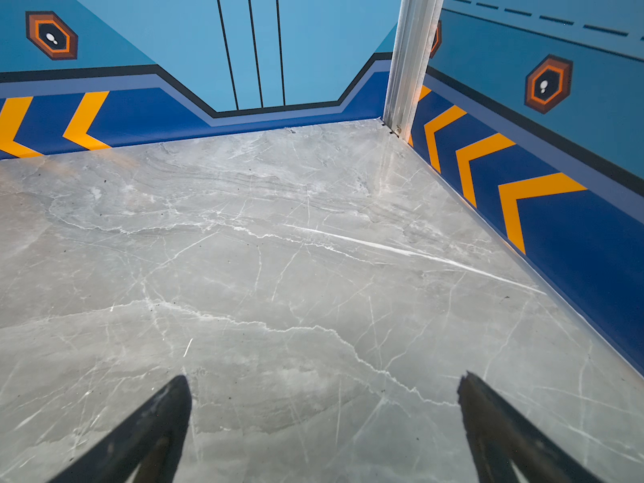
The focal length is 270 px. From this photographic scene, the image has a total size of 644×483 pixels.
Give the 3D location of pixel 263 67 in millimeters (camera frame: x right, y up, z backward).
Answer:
(-86, 238, -390)

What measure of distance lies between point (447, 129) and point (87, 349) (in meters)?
0.460

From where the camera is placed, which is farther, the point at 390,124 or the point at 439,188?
the point at 390,124

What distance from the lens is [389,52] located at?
425 mm

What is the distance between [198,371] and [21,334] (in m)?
0.131

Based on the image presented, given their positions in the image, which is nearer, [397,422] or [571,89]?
[397,422]

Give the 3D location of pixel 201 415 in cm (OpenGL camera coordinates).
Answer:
(-7.1, -9.6, -16.3)

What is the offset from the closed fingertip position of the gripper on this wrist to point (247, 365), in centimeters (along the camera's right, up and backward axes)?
(-4.9, -2.9, -8.7)

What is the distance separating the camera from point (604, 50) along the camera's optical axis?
0.213m

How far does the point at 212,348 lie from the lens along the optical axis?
18.9cm

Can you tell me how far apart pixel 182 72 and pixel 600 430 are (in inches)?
20.48

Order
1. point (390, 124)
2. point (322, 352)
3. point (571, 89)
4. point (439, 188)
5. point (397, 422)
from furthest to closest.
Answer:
point (390, 124)
point (439, 188)
point (571, 89)
point (322, 352)
point (397, 422)

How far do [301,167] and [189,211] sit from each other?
5.47 inches

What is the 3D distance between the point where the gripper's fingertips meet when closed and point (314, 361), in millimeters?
92

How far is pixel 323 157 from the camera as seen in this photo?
1.174ft

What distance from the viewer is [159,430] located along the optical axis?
80 mm

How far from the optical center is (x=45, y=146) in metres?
0.377

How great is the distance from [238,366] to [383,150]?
310mm

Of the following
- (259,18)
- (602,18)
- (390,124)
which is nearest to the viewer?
(602,18)

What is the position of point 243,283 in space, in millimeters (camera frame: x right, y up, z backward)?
(-64, -32, -224)

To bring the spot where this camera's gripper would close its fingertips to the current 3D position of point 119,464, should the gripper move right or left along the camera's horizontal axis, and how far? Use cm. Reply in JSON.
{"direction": "left", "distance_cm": 4.7}

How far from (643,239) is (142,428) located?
0.338 meters

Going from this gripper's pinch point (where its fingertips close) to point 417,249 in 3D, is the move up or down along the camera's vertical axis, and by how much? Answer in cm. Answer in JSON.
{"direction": "up", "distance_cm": 4.1}

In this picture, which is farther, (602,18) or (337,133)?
(337,133)

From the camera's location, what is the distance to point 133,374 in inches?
6.98

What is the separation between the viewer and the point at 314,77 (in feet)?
1.372

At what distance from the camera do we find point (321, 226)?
0.270 metres
